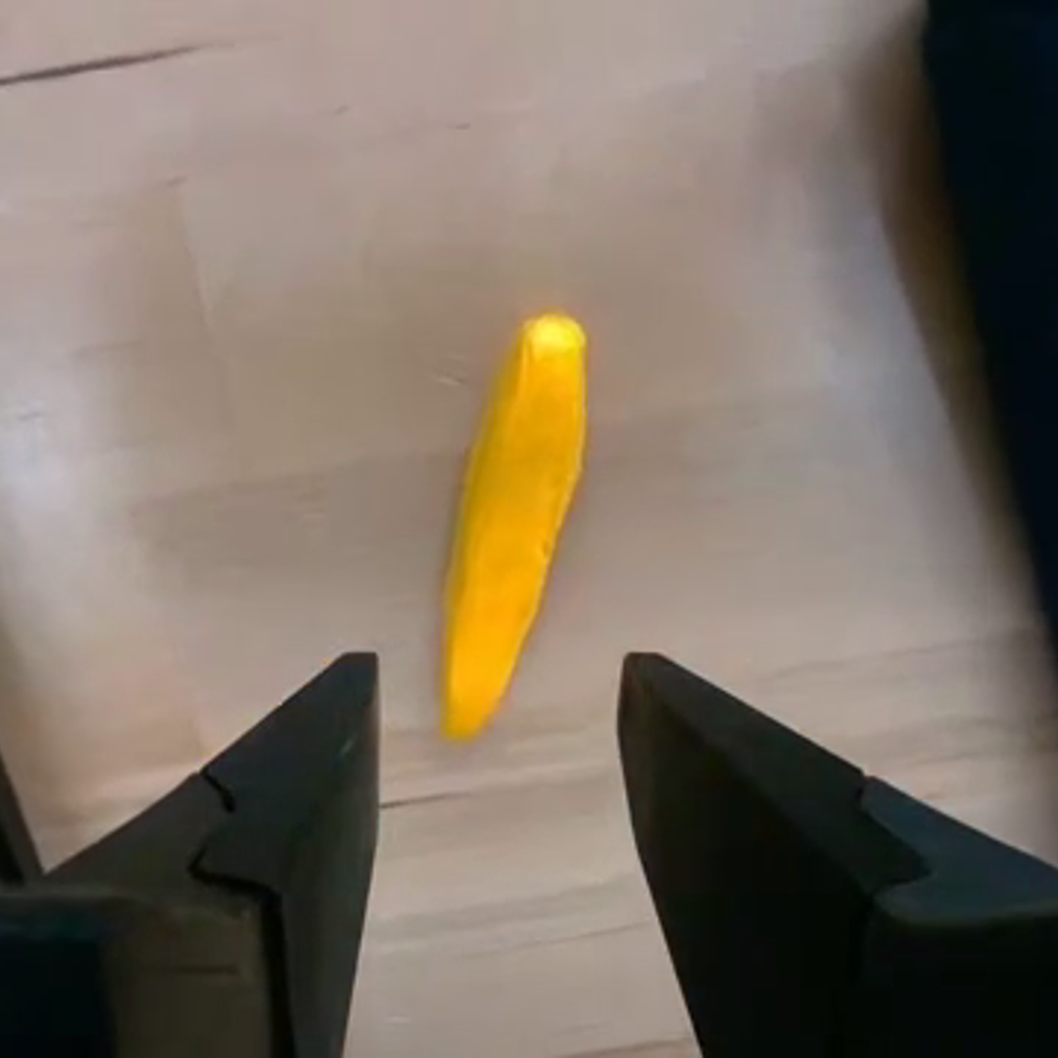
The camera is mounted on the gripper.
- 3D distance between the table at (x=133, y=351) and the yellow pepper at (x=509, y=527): 60 mm
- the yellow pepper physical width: 16 mm
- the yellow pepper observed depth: 140 mm
